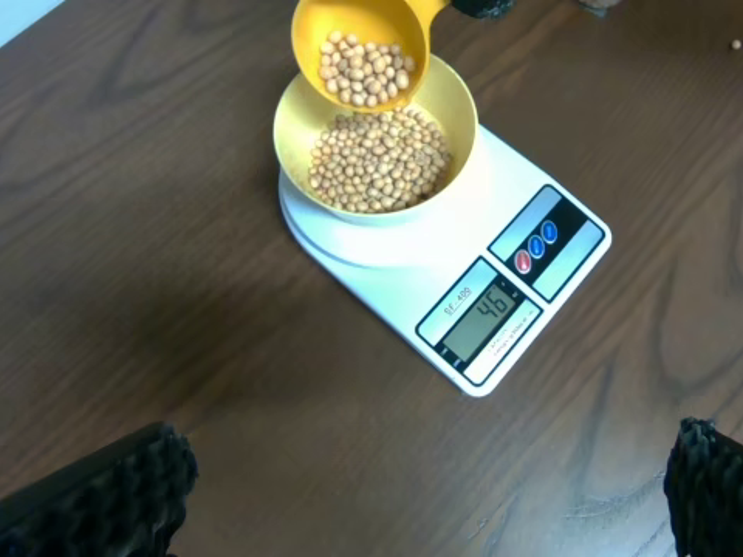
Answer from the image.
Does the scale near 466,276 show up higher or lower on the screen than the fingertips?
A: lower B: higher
B
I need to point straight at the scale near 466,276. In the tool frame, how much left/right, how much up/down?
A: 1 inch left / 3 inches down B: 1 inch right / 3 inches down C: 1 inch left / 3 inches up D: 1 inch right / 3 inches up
B
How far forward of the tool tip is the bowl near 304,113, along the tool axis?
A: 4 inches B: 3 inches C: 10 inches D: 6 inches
C
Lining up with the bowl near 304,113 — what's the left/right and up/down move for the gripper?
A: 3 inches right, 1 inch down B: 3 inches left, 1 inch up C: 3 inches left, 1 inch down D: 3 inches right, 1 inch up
B
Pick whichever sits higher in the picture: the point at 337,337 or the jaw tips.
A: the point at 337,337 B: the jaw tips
A
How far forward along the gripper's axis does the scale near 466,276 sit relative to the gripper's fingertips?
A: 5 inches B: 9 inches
B
